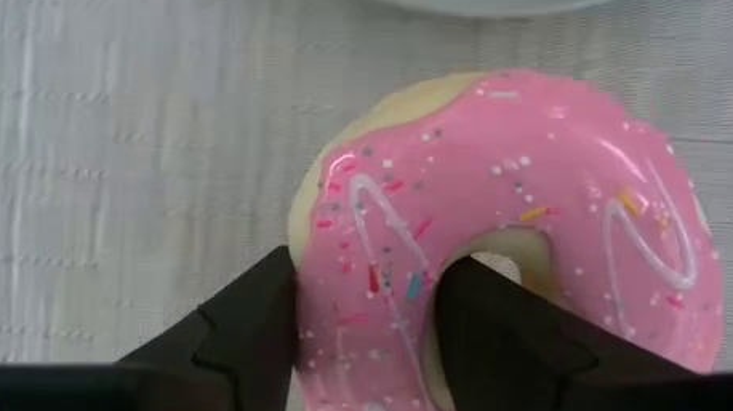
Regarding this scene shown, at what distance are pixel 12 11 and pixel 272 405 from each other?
0.149 metres

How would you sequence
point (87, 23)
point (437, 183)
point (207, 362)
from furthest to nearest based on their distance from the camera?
point (87, 23) > point (437, 183) > point (207, 362)

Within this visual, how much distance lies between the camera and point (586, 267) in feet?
0.285

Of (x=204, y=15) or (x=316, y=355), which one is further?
(x=204, y=15)

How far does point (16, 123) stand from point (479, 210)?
14.7 cm

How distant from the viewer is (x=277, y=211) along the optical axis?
0.157m

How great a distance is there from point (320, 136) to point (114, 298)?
83 millimetres

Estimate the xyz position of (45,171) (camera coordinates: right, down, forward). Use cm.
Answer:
(-10.1, -1.0, 15.4)

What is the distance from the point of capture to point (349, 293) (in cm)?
8.5

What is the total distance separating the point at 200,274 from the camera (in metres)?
0.159

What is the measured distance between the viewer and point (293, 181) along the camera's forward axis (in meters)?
0.156

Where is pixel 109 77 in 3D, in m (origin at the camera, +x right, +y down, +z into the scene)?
(-0.079, -0.039, 0.152)

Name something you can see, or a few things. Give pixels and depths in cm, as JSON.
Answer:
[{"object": "pink donut", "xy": [512, 250], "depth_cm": 8.9}]

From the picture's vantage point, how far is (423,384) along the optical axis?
0.089 m

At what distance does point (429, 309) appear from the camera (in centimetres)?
8.8

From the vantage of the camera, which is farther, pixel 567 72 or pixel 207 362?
pixel 567 72

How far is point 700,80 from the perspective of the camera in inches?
6.12

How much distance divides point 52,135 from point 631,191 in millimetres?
157
